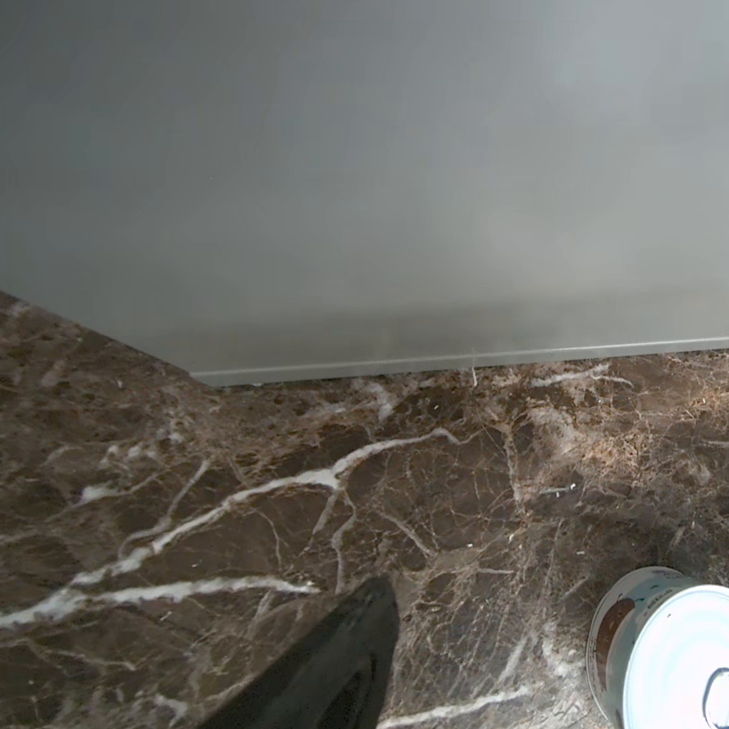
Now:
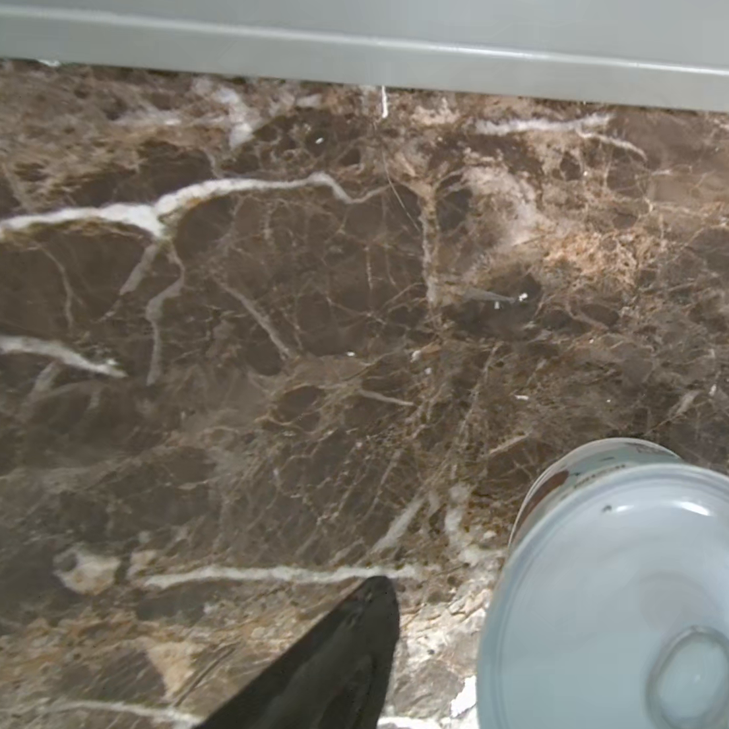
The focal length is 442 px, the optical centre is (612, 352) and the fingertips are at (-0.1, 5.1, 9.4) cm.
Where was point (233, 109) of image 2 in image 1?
[379, 395]
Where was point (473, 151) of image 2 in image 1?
[531, 398]
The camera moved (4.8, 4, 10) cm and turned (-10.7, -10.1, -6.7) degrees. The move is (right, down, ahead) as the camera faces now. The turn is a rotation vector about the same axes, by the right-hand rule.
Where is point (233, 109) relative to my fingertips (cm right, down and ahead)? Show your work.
Match in image 1: (379, 395)
Lens distortion: small
Corrected for the turn = (379, 395) rotated by (10.7, 10.1, 6.7) degrees = (472, 291)
Disparity in x = 472 − 233 = 239 px
Pixels from centre = 472 − 612 = -140 px
Depth = (focal length × move right − pixels from centre × move ahead) / disparity = (442 × 4.8 − (-140) × 10) / 239 = (2121.6 − (-1400)) / 239 = 3521.6 / 239 = 14.7 cm
Right of the camera ≈ -12.7 cm
Down from the camera ≈ -7.6 cm
Offset = (right, down, depth) − fingertips = (-12.7, -7.6, 14.7) − (-0.1, 5.1, 9.4) = (-12.6, -12.7, 5.3) cm
Would the fingertips close on that exact spot? no
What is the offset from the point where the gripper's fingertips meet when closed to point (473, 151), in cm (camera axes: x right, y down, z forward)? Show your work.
Match in image 1: (531, 398)
Lens distortion: small, but non-square pixels can throw off triangulation
Depth ≈ 15.5 cm
Right of the camera ≈ -4.9 cm
Down from the camera ≈ -6.6 cm
Offset = (right, down, depth) − fingertips = (-4.9, -6.6, 15.5) − (-0.1, 5.1, 9.4) = (-4.8, -11.7, 6.1) cm
Would the fingertips close on that exact spot? no
